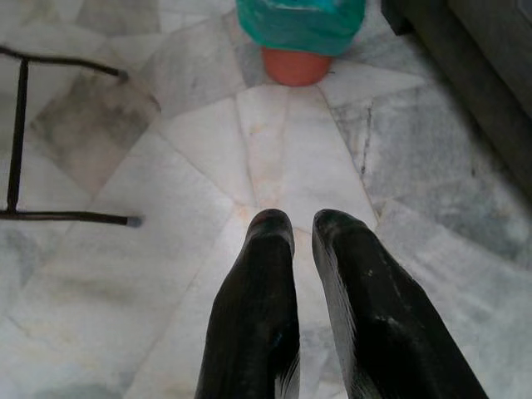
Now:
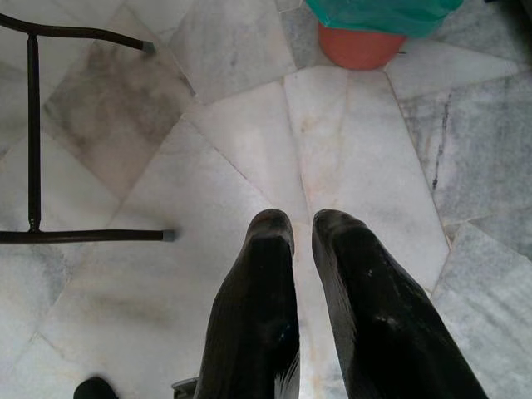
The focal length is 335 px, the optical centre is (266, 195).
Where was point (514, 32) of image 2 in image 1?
[420, 56]
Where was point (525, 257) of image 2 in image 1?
[442, 225]
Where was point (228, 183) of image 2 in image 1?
[187, 177]
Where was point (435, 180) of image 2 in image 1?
[364, 167]
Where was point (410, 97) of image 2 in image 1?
[340, 105]
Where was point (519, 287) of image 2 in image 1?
[438, 250]
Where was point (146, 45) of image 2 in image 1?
[121, 72]
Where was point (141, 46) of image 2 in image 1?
[117, 73]
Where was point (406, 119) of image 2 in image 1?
[337, 121]
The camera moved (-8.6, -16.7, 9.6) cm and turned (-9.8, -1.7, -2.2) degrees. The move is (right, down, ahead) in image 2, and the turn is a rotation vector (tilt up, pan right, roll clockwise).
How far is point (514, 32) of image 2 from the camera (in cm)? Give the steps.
In image 1: (420, 56)
Lens distortion: small
Without the rotation = (420, 56) rotated by (9.8, 1.7, 2.2) degrees = (454, -13)
Shift in x = 454 - 514 = -60 px
Pixels from centre = 454 - 266 = 188 px
Depth = (focal length * move right - pixels from centre * move ahead) / shift = (335 * (-8.6) - 188 * 9.6) / (-60) = (-2881 - 1804.8) / (-60) = -4685.8 / (-60) = 78.1 cm
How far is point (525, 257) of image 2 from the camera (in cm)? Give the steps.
In image 1: (442, 225)
Lens distortion: small
Without the rotation = (442, 225) rotated by (9.8, 1.7, 2.2) degrees = (454, 175)
Shift in y = 175 - 257 = -82 px
Pixels from centre = 175 - 195 = -20 px
Depth = (focal length * move down - pixels from centre * move ahead) / shift = (335 * (-16.7) - (-20) * 9.6) / (-82) = (-5594.5 - (-192)) / (-82) = -5402.5 / (-82) = 65.9 cm
